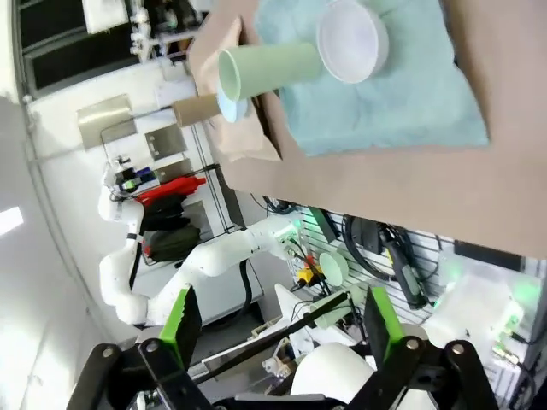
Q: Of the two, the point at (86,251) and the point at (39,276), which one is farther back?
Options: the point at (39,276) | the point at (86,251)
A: the point at (86,251)
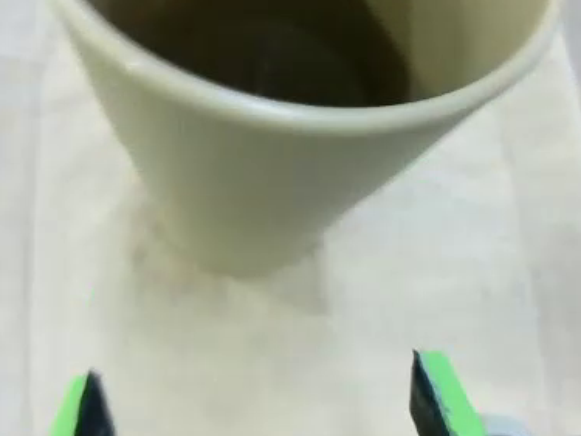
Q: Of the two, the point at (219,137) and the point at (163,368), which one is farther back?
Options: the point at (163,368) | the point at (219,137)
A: the point at (163,368)
